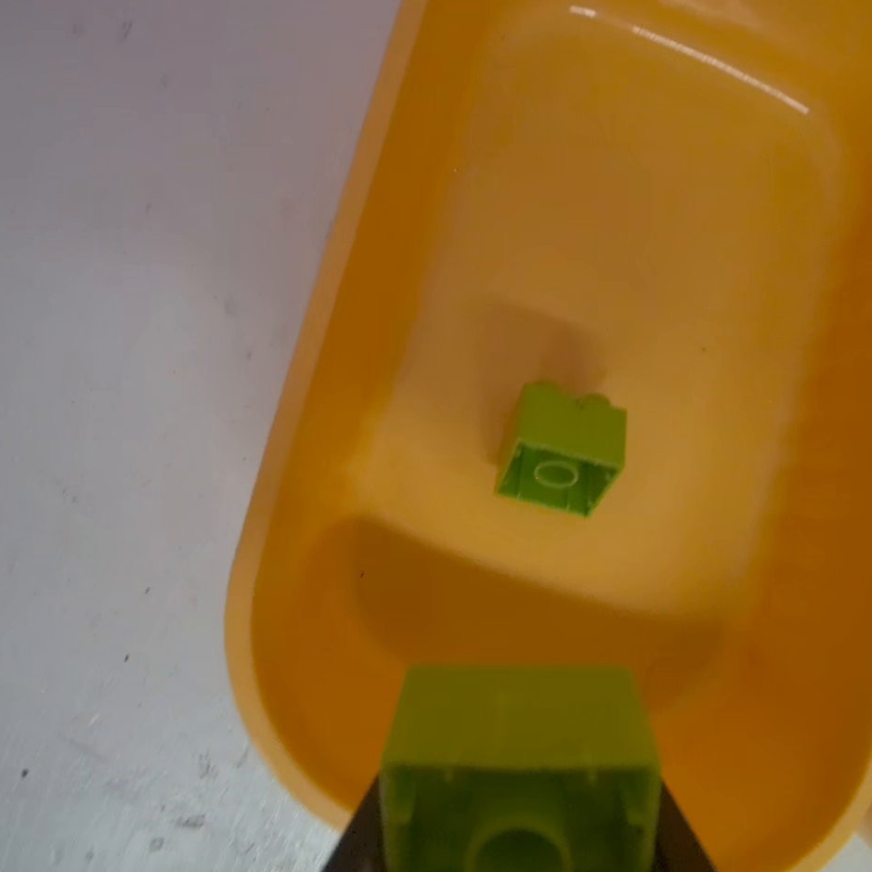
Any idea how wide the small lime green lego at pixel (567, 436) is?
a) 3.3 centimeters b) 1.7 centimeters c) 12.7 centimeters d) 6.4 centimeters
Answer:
a) 3.3 centimeters
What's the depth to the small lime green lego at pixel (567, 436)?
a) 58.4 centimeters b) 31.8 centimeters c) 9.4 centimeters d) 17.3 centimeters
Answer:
d) 17.3 centimeters
